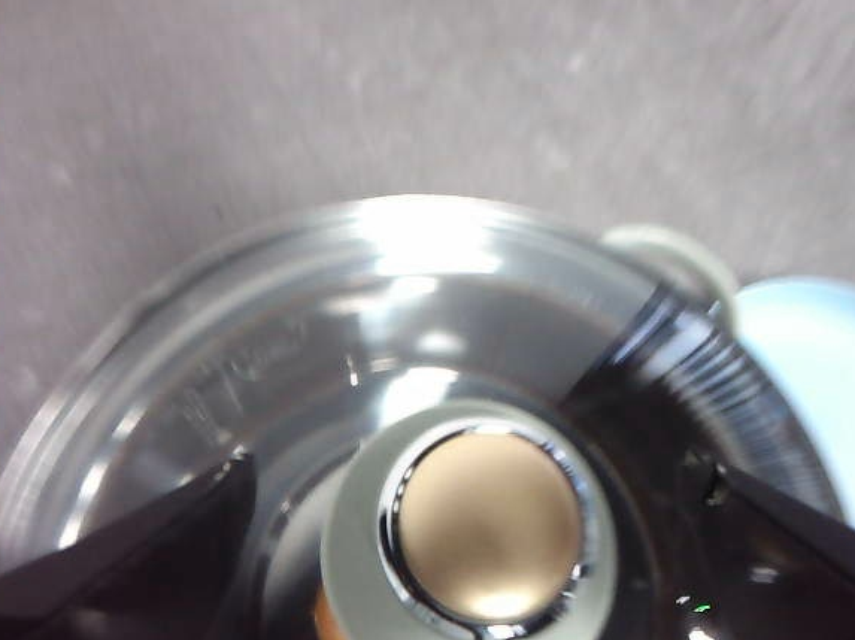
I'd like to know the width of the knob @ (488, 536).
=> Approx. 4.0 cm
